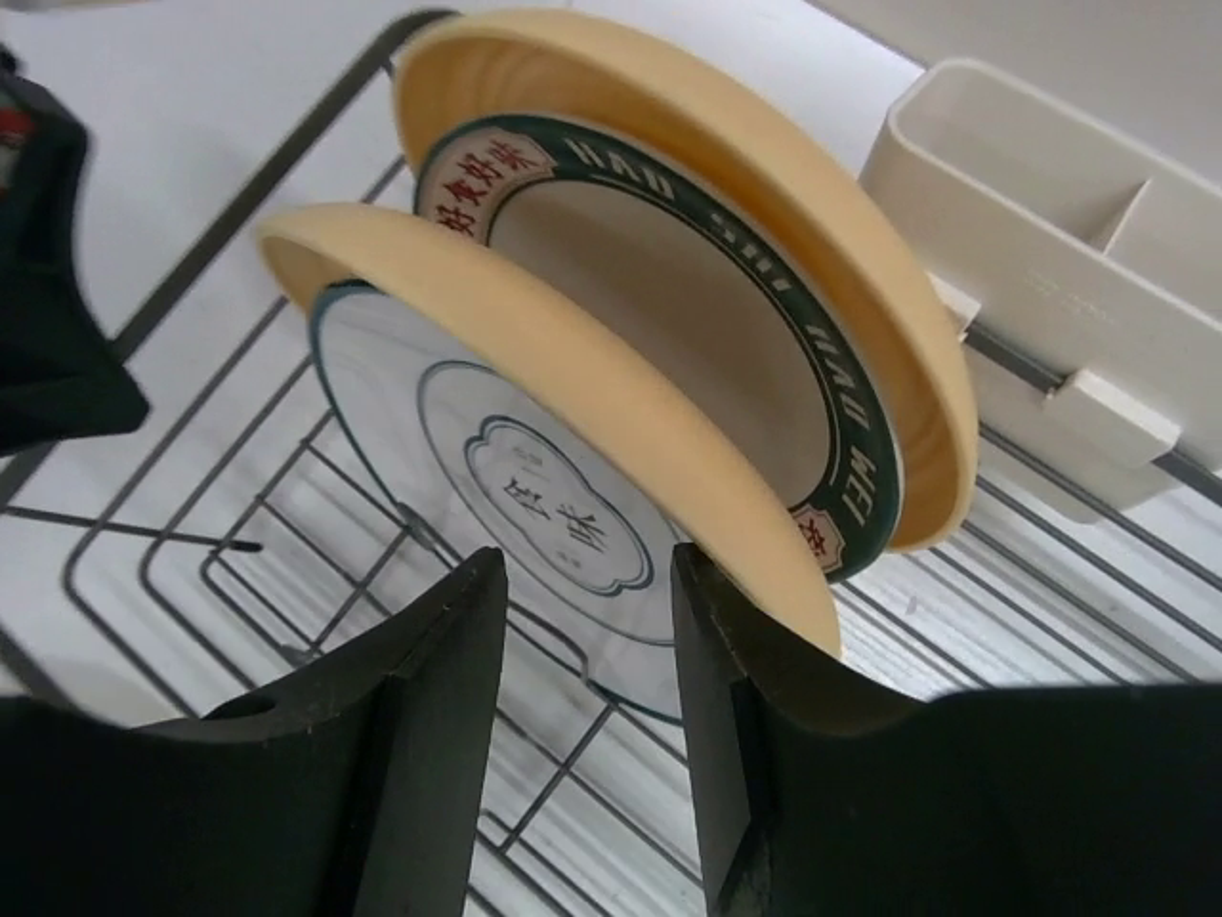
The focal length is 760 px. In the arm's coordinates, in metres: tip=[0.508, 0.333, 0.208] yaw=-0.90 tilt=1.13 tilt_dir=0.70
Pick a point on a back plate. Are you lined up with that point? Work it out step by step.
Back plate: at (764, 251)
Spot straight below the gripper: (624, 598)
Offset right in the picture ≈ 0.039 m
Offset up in the picture ≈ 0.066 m
Picture right, in the arm's axes = (cos(yaw), sin(yaw)) = (cos(-0.90), sin(-0.90)) = (0.622, -0.783)
Picture up, in the arm's axes = (-sin(yaw), cos(yaw)) = (0.783, 0.622)
Move = offset right * picture right + offset up * picture up = 0.039 * (0.622, -0.783) + 0.066 * (0.783, 0.622) = (0.076, 0.011) m
Target = tip + move = (0.508, 0.333) + (0.076, 0.011) = (0.584, 0.344) m
Distance to move = sqrt(0.076^2 + 0.011^2) = 0.077 m
Lined up (within 0.02 m)? 0.077 >= 0.02, so no
